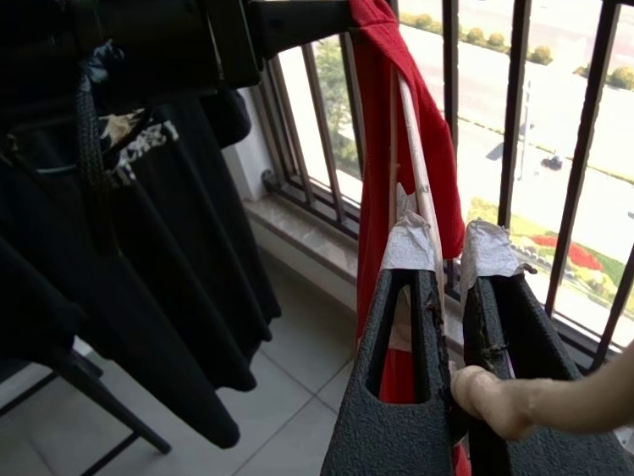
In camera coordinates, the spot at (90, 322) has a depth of 65.2cm.
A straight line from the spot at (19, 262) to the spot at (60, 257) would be 3.7cm long.
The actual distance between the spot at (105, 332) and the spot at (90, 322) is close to 2.1cm.
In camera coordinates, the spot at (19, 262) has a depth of 58.8cm.
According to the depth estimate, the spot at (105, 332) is 66.3cm from the camera.
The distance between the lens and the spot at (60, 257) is 61.1cm.
